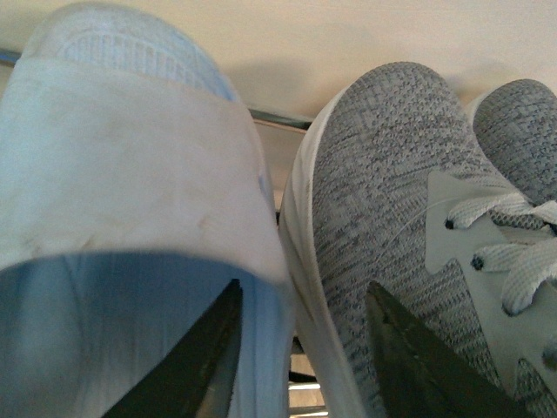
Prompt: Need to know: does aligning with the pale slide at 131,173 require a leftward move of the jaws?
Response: Yep.

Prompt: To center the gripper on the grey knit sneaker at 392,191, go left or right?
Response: right

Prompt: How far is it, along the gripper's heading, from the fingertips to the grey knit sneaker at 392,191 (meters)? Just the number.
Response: 0.03

